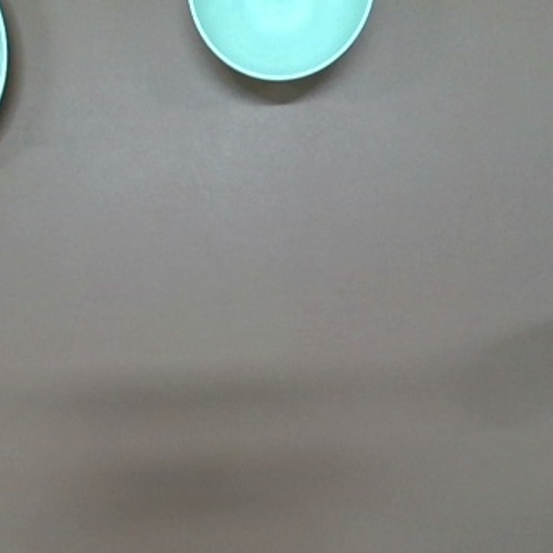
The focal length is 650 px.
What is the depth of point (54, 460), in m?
0.59
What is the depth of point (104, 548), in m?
0.61
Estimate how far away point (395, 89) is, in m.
0.52
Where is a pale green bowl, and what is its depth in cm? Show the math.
Pixel: (278, 17)
Edges: (194, 19), (365, 19)
Size in pixels = 365 - 194 = 171 px
Actual size ≈ 12.7 cm
Depth = focal length × actual size / size in pixels = 650 × 12.7 / 171 = 48.3 cm
